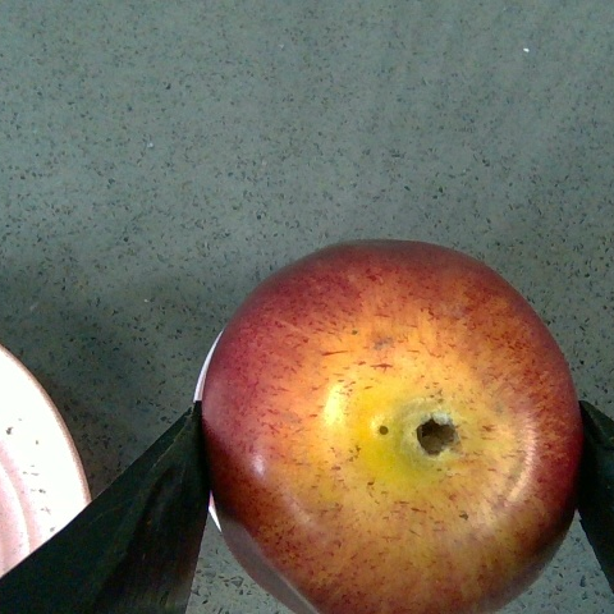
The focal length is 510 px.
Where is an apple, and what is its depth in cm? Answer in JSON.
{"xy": [392, 415], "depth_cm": 8.0}
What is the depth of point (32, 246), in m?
0.233
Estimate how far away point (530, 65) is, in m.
0.328
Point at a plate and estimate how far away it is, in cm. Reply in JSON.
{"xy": [8, 480], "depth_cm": 18.4}
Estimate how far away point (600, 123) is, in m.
0.309
